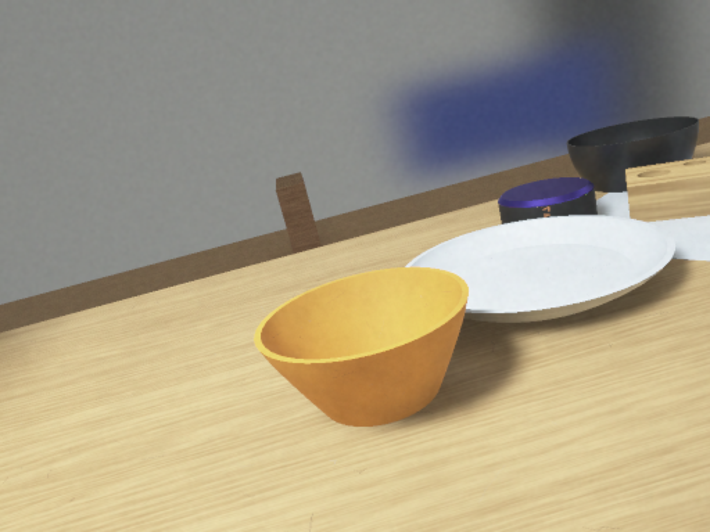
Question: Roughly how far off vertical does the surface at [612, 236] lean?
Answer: 55°

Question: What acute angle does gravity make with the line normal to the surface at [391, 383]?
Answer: 64°

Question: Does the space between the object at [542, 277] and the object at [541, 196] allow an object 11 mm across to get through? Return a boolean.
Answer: false

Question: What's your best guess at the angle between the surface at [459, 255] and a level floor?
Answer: 34°

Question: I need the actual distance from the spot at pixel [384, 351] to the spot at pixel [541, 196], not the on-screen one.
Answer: 308 mm

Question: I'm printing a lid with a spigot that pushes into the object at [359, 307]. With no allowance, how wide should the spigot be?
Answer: 110 mm

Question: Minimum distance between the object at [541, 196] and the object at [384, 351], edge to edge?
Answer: 192 mm

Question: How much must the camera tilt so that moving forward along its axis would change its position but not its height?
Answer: 17°

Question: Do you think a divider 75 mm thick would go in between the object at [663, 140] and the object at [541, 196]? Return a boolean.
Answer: false

